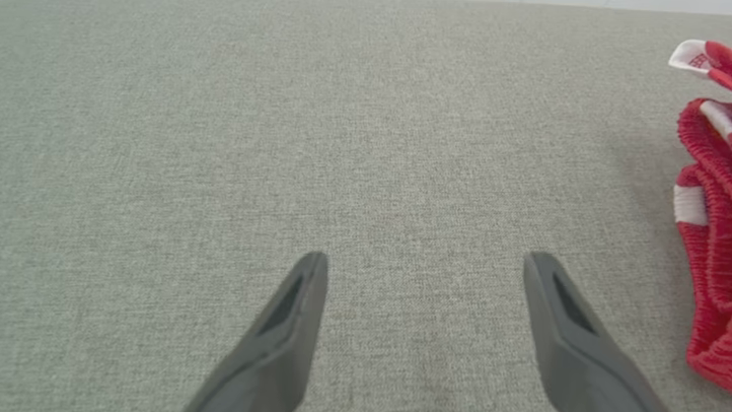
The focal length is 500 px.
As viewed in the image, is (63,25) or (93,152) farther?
(63,25)

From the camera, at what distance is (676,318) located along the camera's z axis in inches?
6.81

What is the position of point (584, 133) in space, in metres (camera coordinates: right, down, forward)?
(0.109, -0.037, 0.240)

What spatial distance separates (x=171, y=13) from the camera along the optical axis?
346 mm

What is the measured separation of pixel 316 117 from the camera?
0.822 feet

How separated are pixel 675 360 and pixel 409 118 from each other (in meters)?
0.158

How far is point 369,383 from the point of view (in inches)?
6.37

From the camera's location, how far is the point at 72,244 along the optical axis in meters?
0.202

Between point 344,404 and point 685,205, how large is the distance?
157 millimetres

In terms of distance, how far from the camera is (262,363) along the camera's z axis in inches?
3.07

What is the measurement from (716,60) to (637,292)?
0.095m

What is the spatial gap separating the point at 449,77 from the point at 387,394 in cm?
18.2

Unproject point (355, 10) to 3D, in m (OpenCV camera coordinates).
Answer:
(-0.008, -0.137, 0.350)

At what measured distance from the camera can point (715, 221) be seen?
165 millimetres

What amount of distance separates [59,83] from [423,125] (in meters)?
0.198

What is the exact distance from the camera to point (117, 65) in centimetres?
29.1

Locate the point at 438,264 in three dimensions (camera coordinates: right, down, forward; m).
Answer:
(0.028, 0.023, 0.189)

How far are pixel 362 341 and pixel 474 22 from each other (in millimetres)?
252

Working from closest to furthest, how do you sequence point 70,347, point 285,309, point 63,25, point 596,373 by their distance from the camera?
point 596,373 → point 285,309 → point 70,347 → point 63,25

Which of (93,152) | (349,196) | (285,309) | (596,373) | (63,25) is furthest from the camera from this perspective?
(63,25)

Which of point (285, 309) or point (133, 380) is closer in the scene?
point (285, 309)

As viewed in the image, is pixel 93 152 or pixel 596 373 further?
pixel 93 152

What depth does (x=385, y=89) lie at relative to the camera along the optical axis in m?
0.267
